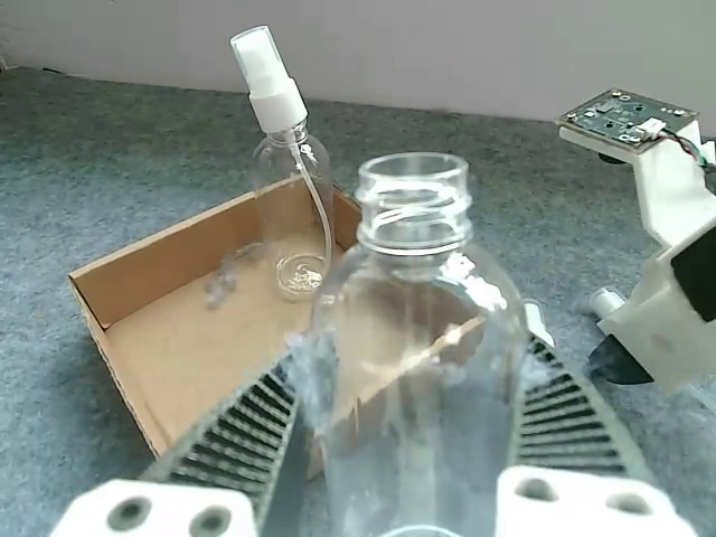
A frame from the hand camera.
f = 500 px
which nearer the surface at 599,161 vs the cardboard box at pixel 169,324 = cardboard box at pixel 169,324
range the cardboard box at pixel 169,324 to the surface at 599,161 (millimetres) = 339
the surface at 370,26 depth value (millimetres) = 422
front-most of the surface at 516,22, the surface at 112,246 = surface at 112,246
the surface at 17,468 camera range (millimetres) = 234
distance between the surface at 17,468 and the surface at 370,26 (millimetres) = 388
